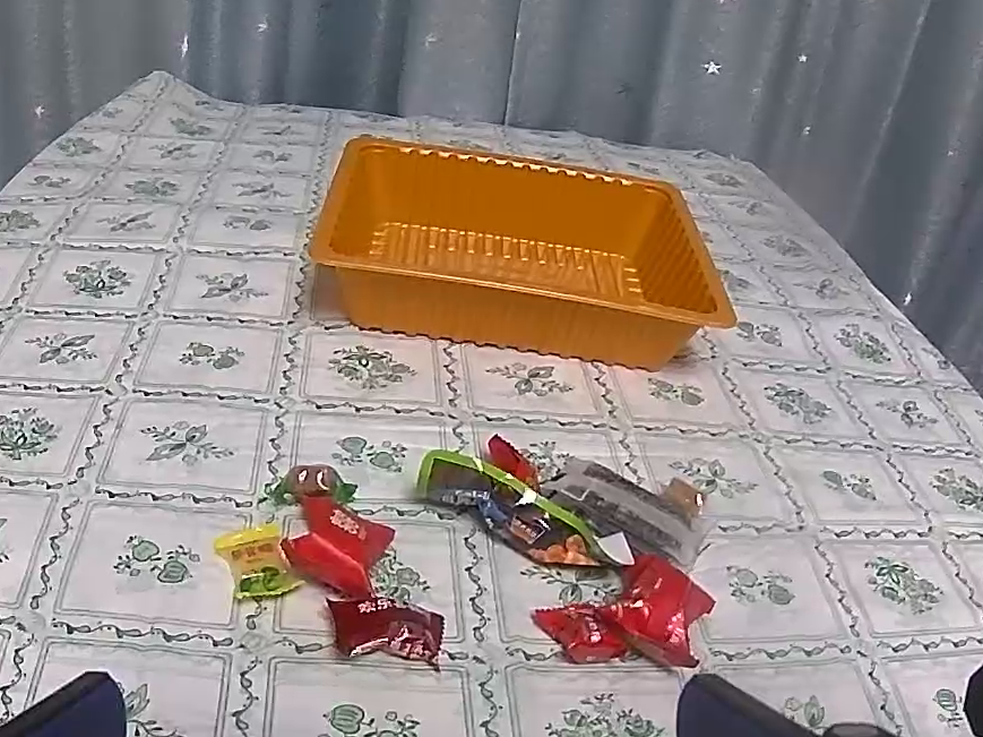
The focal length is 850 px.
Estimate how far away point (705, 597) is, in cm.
38.9
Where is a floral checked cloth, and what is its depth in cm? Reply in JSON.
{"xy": [126, 349], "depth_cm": 51.7}
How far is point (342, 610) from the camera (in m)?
0.362
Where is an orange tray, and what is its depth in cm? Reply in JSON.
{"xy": [439, 241], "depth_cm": 66.1}
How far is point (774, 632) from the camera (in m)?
0.390
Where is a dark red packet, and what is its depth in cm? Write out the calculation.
Location: (377, 625)
Edge pixels: (333, 622), (441, 637)
Size in pixels = √((441 − 333)² + (637 − 622)²) = 109 px
Actual size ≈ 4.7 cm
Depth = focal length × actual size ÷ size in pixels = 850 × 4.7 ÷ 109 = 36.7 cm
